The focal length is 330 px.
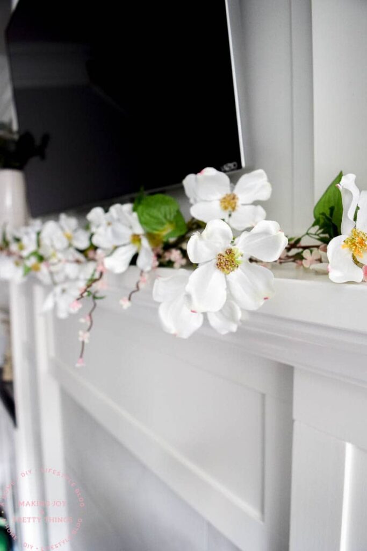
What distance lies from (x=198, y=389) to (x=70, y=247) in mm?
451

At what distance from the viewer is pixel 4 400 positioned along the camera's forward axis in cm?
176

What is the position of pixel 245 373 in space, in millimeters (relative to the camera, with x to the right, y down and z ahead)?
(93, 146, 499)

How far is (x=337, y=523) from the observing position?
1.21 feet

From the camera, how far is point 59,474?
3.28ft

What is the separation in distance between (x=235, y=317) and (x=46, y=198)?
3.70 feet

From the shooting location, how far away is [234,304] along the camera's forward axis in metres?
0.33

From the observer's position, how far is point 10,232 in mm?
1183

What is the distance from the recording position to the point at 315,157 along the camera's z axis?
458mm

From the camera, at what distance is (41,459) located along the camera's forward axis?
1386 millimetres

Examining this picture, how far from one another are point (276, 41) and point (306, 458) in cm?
59

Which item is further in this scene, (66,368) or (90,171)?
(66,368)

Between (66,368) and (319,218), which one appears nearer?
(319,218)

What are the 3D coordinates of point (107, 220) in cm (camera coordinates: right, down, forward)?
(-13, -10, 58)

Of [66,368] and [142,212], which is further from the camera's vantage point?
[66,368]

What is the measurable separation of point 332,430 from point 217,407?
0.22 m

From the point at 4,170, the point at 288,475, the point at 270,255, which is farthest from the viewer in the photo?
the point at 4,170

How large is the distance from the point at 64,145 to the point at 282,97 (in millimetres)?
790

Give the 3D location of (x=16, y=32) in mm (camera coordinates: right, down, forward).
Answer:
(-584, -852, 1166)

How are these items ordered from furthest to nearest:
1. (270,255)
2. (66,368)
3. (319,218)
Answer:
(66,368) → (319,218) → (270,255)

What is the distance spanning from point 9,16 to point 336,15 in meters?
1.81

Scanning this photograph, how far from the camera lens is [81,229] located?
812 mm
